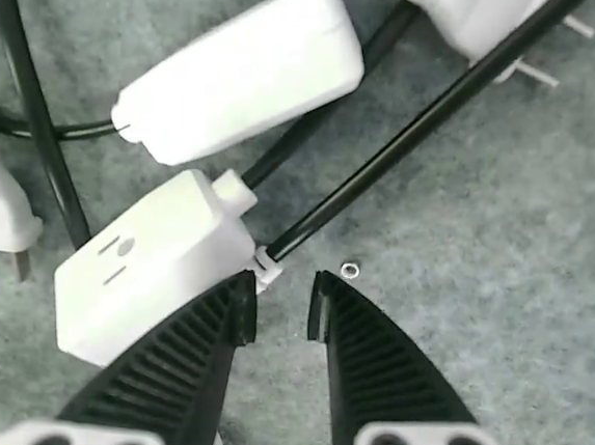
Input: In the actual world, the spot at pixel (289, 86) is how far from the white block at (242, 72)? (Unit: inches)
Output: I'd say 0.4 inches.
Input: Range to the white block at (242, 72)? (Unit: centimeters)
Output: It's 10.0 centimeters away.
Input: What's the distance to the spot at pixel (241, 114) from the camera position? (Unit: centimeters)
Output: Looks like 10.4 centimeters.
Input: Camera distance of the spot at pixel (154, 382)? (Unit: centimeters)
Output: The spot at pixel (154, 382) sits about 8.8 centimeters away.
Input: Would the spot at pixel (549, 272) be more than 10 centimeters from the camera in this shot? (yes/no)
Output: yes
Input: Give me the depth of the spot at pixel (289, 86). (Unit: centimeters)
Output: About 10.1 centimeters from the camera.
